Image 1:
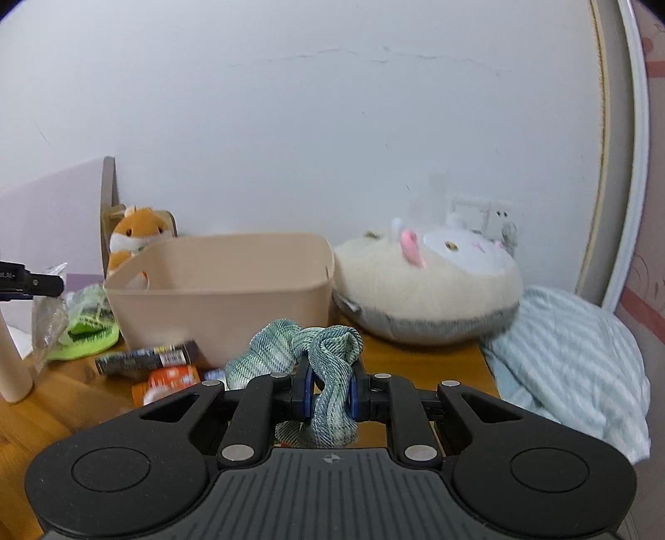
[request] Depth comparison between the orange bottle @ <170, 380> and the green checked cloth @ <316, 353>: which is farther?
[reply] The farther one is the orange bottle.
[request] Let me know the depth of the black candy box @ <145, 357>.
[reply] Its depth is about 31.2 centimeters.
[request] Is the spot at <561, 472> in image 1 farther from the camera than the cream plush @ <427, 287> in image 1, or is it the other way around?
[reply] the cream plush @ <427, 287> in image 1
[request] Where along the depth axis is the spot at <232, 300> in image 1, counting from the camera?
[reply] Maybe 30.7 centimeters.
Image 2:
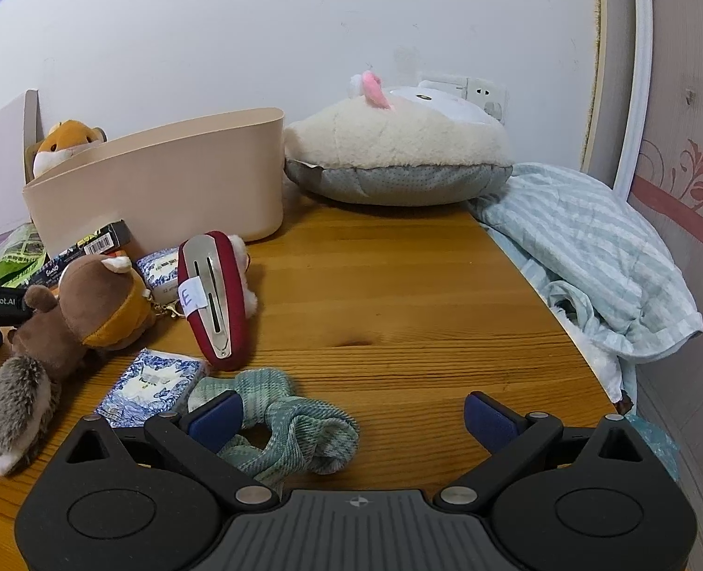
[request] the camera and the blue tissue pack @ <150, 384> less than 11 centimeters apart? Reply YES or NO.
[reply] NO
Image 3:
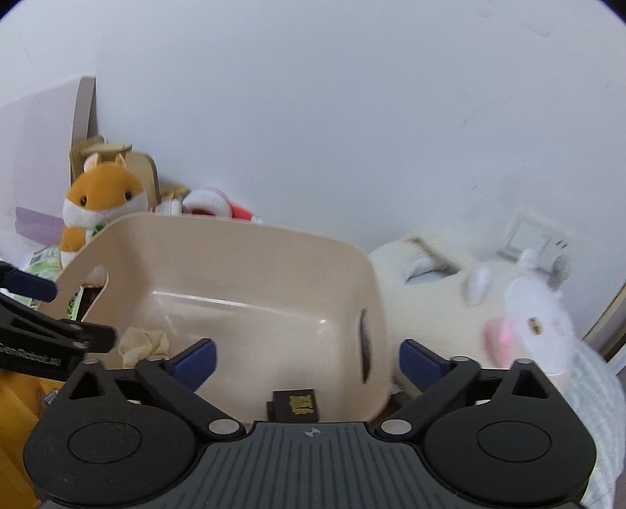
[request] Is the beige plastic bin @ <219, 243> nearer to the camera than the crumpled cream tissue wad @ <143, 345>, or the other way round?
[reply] That would be the crumpled cream tissue wad.
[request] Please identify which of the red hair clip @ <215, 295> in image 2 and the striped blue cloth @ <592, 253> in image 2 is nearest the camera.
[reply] The nearer one is the red hair clip.
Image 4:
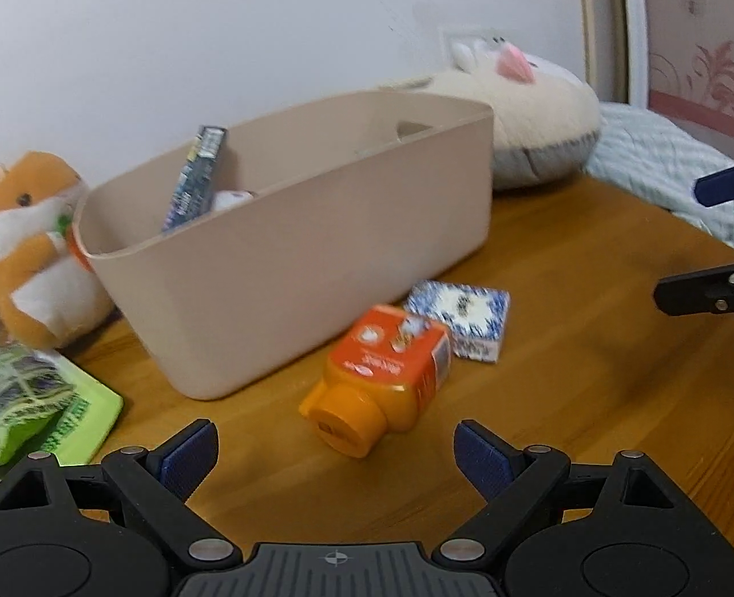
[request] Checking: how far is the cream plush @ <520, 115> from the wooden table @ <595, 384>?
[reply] 25.5 centimeters or so.
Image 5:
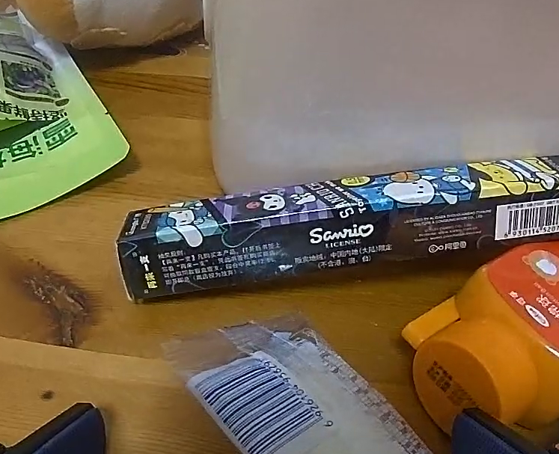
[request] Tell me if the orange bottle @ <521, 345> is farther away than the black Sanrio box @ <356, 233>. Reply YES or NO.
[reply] NO
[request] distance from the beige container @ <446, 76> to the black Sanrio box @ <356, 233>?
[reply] Roughly 5.7 centimeters.
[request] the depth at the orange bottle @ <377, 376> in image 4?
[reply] Approximately 20.1 centimeters.
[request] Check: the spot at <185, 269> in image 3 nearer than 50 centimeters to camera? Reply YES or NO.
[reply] YES
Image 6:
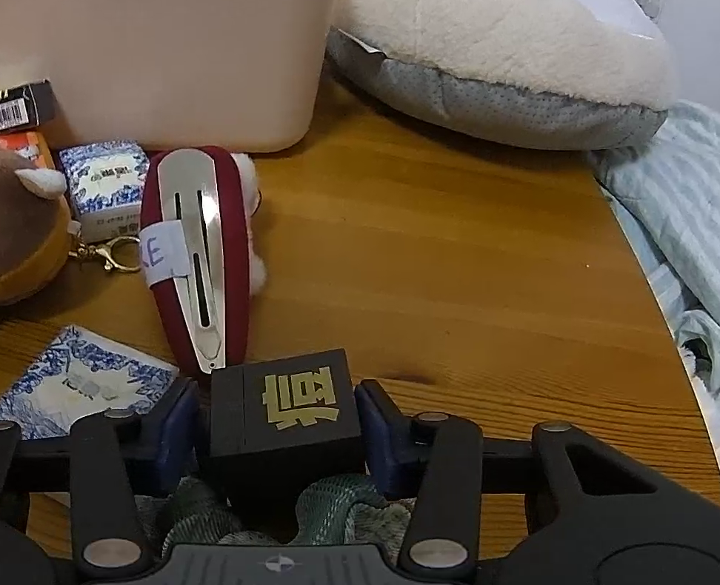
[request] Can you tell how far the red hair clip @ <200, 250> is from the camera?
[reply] Roughly 21.4 centimeters from the viewpoint.
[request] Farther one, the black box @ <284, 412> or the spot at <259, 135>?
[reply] I think the spot at <259, 135>.
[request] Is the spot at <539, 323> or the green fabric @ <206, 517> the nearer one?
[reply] That would be the green fabric @ <206, 517>.
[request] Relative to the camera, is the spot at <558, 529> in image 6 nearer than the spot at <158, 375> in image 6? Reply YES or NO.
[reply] YES
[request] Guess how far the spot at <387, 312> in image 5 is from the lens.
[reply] Around 19.7 centimeters.
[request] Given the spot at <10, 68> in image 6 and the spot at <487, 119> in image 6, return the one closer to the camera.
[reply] The spot at <10, 68> in image 6 sits closer.
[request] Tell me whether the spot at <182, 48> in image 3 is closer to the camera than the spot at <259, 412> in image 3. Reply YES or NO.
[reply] NO
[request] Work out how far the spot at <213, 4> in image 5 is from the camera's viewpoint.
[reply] 17.2 centimeters.
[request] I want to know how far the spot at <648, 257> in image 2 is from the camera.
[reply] Depth: 27.1 centimeters.
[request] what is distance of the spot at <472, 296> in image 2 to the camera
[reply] I'd estimate 26.4 centimeters.
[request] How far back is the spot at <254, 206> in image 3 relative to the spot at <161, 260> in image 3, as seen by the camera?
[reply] That's about 14.1 centimeters.
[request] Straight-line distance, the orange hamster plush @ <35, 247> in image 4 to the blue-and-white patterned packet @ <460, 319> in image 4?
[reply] Around 31.1 centimeters.
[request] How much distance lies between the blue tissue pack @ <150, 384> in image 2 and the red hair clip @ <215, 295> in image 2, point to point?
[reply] They're about 7.3 centimeters apart.
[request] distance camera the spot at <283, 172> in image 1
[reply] Estimated at 58.9 centimeters.
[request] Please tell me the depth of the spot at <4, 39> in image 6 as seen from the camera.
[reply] I'd say 22.4 centimeters.
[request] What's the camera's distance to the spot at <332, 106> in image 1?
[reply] I'd say 52.3 centimeters.
